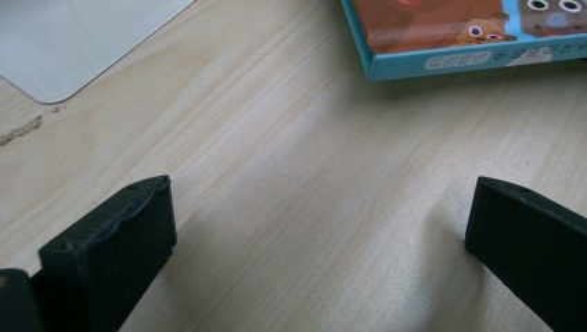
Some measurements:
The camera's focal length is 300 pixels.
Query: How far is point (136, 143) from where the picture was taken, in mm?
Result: It's 113 mm away.
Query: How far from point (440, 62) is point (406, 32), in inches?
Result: 0.6 in
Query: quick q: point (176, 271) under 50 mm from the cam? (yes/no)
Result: no
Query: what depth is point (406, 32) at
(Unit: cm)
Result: Approximately 9.0 cm.
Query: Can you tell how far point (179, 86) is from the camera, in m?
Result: I'd say 0.125 m.
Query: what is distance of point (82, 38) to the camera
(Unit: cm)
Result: 13.7 cm, roughly.
